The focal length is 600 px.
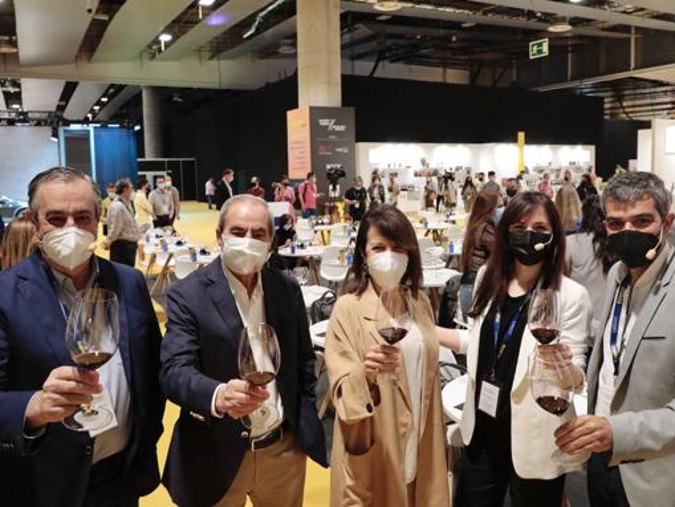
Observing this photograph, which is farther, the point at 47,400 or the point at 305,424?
the point at 305,424

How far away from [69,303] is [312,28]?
46.8 ft

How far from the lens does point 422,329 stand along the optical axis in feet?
6.43

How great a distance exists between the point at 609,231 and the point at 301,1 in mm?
14459

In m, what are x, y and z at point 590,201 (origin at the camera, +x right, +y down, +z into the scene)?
(1.60, -0.33, 3.76)

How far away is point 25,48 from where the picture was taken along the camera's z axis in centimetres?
1750

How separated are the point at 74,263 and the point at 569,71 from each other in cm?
2521

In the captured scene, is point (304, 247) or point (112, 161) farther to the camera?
point (112, 161)

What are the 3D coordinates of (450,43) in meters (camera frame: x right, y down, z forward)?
(4.18, -7.78, 22.23)

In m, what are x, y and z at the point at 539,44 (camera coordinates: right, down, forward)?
(5.23, -5.42, 15.49)

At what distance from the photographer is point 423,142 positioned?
21.1 meters

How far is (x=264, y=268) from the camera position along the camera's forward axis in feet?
6.50

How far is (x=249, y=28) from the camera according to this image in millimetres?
19298

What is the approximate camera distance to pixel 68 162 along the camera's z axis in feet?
87.3

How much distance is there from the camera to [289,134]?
53.9ft

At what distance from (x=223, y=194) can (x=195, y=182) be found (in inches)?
667

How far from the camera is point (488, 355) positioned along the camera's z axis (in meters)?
2.07

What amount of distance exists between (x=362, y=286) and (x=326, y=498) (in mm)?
1892

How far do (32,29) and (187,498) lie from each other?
16.7 meters

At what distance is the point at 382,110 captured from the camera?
20.4 meters

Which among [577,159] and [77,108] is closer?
[577,159]

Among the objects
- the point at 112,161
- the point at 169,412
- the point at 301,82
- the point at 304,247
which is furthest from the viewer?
the point at 112,161

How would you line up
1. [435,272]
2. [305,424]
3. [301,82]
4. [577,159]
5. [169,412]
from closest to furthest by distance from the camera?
[305,424]
[169,412]
[435,272]
[301,82]
[577,159]
